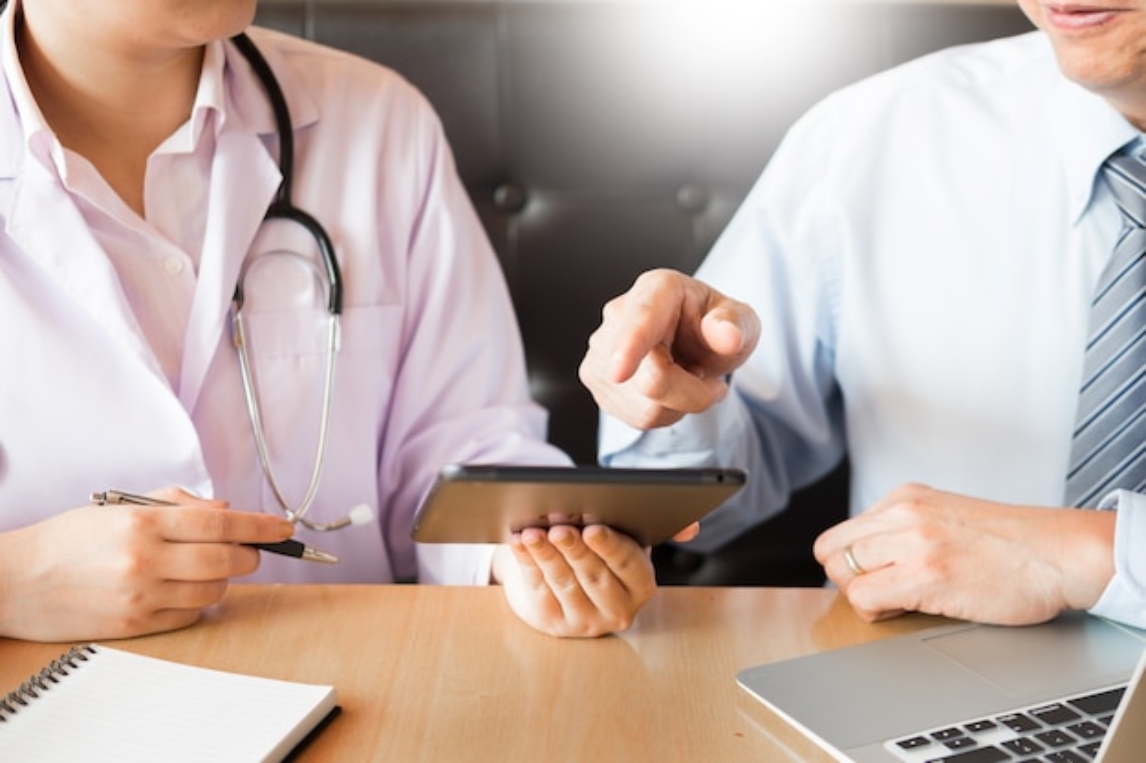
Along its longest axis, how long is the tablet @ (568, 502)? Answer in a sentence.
Judging from the image, the tablet @ (568, 502) is about 0.17 m long.

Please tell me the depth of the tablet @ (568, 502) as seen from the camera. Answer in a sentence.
The depth at the tablet @ (568, 502) is 1.14 m.

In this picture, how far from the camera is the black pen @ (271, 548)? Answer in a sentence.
The estimated depth of the black pen @ (271, 548) from the camera is 1.21 m.

